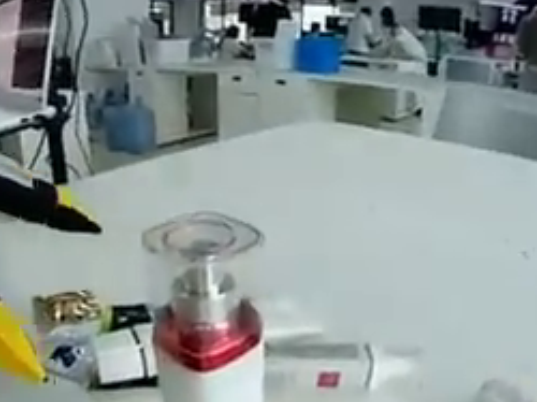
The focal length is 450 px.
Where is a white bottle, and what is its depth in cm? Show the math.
Pixel: (209, 329)
Opposite edges: (158, 366), (263, 364)
Apparent span = sqrt((263 - 158)^2 + (366 - 364)^2) = 105 px
Physical span ≈ 4.3 cm
Distance = focal length * physical span / apparent span = 450 * 4.3 / 105 = 18.4 cm
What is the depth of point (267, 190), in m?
0.714
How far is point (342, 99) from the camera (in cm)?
325.2
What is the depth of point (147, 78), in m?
3.663
